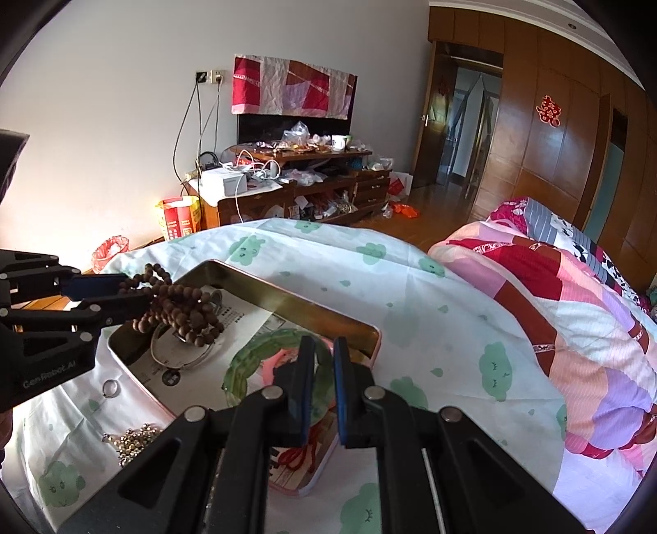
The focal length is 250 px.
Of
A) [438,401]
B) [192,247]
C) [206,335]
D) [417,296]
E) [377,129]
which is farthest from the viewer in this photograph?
[377,129]

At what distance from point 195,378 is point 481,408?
0.881 feet

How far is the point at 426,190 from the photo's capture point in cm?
310.5

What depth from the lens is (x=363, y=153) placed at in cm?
147.9

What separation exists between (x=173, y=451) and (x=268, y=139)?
1.577m

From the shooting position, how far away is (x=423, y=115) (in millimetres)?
2310

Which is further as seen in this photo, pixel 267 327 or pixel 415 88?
pixel 415 88

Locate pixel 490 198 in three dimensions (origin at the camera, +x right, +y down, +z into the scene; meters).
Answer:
(1.909, -0.921, 2.262)

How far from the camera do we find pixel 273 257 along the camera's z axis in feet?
1.113

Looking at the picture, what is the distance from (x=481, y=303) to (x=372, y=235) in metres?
0.205

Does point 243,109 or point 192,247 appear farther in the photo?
point 243,109

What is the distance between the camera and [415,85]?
6.606 ft

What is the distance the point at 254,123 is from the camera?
1189mm

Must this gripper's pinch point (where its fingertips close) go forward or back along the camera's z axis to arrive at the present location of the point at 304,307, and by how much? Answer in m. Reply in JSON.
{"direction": "forward", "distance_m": 0.104}

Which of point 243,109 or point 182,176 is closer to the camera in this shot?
point 243,109

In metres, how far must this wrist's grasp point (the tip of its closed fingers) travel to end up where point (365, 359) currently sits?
0.110

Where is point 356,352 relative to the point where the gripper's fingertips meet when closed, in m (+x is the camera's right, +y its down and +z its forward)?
(0.033, 0.032, 0.102)

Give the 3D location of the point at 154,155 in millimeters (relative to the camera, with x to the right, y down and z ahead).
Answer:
(-899, -669, 1017)

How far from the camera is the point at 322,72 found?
120.5 centimetres

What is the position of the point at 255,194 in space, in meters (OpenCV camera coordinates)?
(-0.302, -0.394, 1.096)

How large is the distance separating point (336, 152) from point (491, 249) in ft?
3.469

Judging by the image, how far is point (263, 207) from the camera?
1.208 meters

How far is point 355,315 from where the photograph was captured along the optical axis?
277 millimetres

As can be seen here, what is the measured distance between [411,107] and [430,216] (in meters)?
1.280

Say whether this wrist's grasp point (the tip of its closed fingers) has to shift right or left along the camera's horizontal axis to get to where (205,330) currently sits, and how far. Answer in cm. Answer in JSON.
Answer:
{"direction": "left", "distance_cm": 7.7}

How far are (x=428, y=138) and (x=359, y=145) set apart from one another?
165.1 cm

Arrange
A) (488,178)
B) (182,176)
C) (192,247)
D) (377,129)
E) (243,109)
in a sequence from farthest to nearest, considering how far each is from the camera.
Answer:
(488,178)
(377,129)
(182,176)
(243,109)
(192,247)
